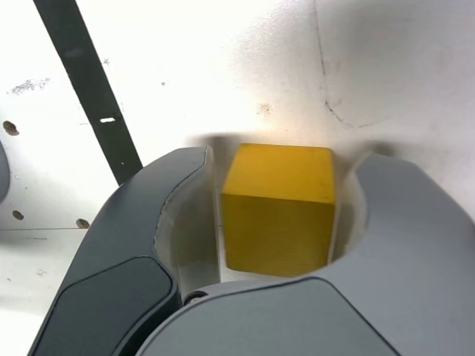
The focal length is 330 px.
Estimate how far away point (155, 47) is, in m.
0.138
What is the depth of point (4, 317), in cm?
32.0
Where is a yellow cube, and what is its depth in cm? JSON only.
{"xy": [280, 210], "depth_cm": 11.6}
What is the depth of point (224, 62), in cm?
13.4
